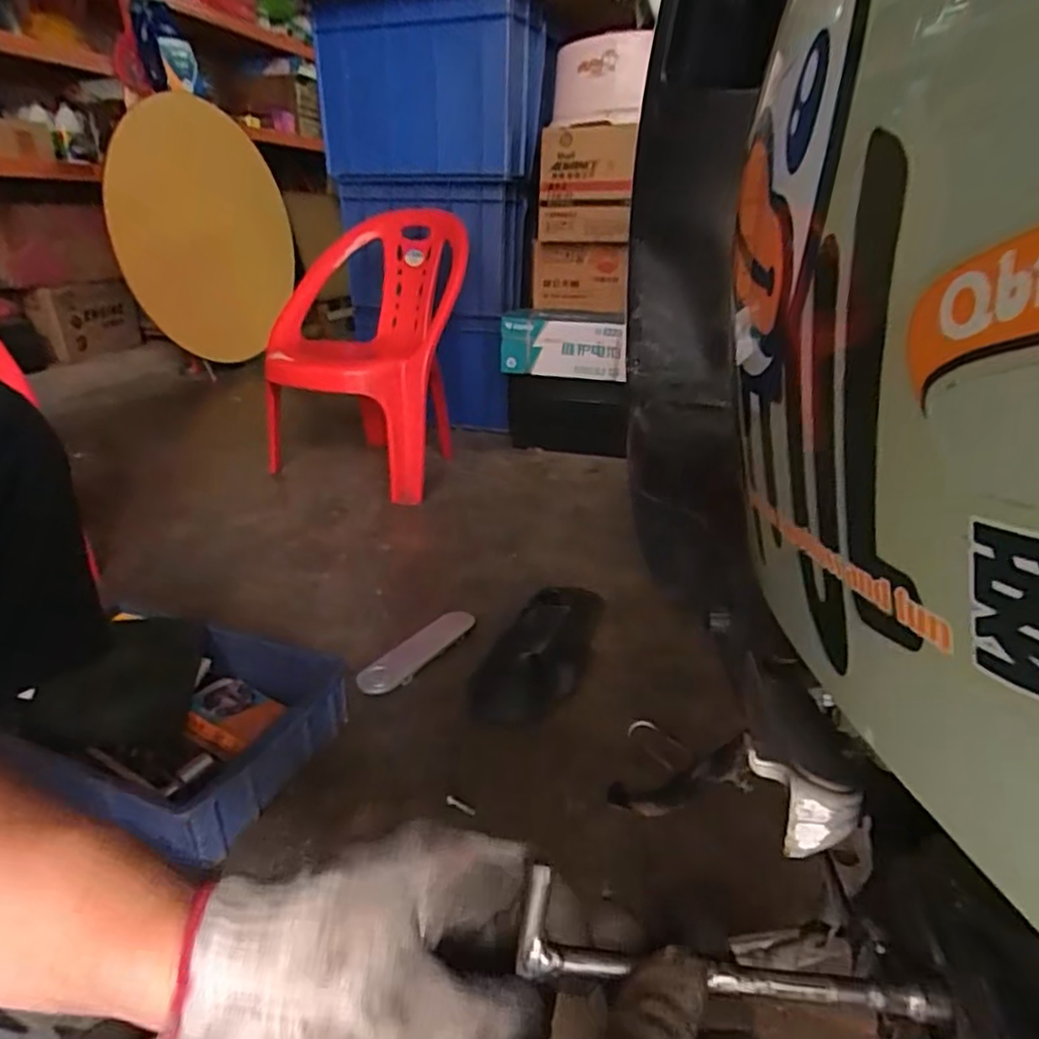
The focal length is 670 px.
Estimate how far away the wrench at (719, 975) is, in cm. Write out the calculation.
Edges: (526, 884), (949, 1023)
Actual span across the line of sight ~ 15.9 cm
Span in the image = sqrt((949 - 526)**2 + (1023 - 884)**2) = 445 px
Distance = focal length * actual span / span in the image = 670 * 15.9 / 445 = 23.9 cm
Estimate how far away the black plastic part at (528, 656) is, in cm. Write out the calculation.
Edges: (588, 589), (494, 724)
Actual span across the line of sight ~ 21.9 cm
Span in the image = sqrt((588 - 494)**2 + (724 - 589)**2) = 165 px
Distance = focal length * actual span / span in the image = 670 * 21.9 / 165 = 88.9 cm
